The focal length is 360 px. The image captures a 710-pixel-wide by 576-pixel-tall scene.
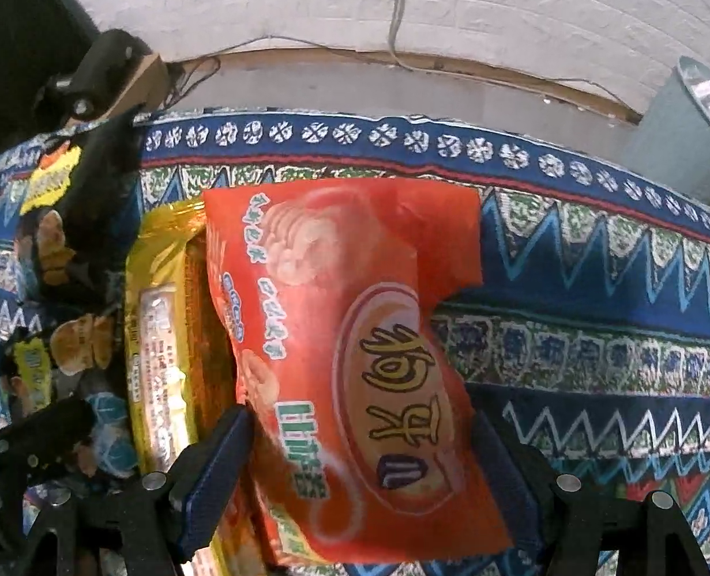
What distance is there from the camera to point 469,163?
12.9 cm

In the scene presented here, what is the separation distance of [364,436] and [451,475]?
0.105ft

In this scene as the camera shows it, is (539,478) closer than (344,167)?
Yes

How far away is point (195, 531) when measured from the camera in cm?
6.1

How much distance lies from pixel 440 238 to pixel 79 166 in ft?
0.525

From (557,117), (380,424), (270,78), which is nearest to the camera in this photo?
(380,424)

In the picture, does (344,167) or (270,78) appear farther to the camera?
(270,78)

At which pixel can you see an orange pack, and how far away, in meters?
(354,363), 0.090 meters

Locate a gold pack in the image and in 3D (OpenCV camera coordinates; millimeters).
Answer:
(170, 363), at (-63, 24, 108)

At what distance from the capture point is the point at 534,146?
12.7 centimetres

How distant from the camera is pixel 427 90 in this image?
0.614m

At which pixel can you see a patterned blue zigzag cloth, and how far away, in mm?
(637,351), 119 mm

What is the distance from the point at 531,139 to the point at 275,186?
0.107m

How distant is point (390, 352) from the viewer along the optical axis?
91 mm

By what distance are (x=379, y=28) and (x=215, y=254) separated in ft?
2.236

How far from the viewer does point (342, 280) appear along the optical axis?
0.091 meters

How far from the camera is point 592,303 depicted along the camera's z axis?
12.5 cm

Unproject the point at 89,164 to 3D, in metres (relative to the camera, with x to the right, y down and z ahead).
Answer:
(-0.124, -0.061, 0.125)

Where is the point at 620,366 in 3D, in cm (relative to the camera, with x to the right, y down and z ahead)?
(11.5, 3.1, 11.9)

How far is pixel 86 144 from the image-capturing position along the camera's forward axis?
12.5cm
